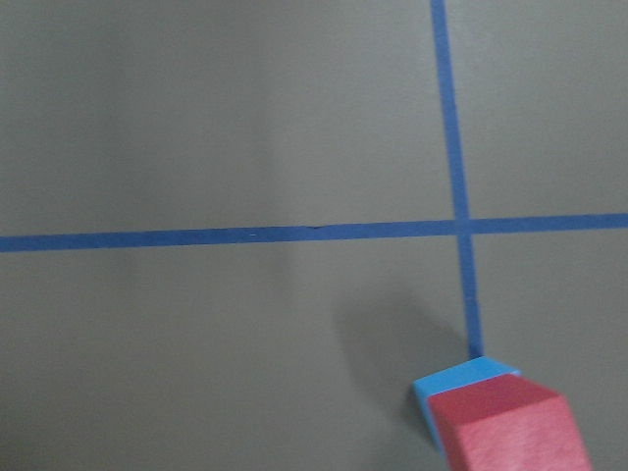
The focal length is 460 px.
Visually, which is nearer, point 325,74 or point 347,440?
point 347,440

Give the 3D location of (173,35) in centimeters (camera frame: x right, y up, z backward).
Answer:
(-9.1, 13.1, -29.5)

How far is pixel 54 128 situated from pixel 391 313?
9.53 inches

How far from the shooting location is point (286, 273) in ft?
0.929

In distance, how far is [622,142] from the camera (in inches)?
11.63

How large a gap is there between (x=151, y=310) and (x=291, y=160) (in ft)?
0.418

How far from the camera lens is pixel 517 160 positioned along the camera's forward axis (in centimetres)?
29.3

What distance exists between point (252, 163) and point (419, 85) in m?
0.119

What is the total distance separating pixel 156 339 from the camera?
277 mm

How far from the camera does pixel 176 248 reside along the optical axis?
0.929ft

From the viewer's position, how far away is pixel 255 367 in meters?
0.277

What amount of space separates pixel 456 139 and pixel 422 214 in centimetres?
5.4

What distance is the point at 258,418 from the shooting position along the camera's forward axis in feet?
0.901

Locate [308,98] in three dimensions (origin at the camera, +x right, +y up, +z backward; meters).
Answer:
(-0.003, 0.090, -0.294)

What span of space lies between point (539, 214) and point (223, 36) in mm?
233

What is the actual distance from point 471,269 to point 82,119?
10.37 inches

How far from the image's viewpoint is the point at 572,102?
297 mm

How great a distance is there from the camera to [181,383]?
0.275m

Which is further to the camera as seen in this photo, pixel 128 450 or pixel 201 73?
pixel 201 73

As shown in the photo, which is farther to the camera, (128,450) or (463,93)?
(463,93)

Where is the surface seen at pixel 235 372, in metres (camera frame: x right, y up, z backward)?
(-0.047, -0.082, -0.277)
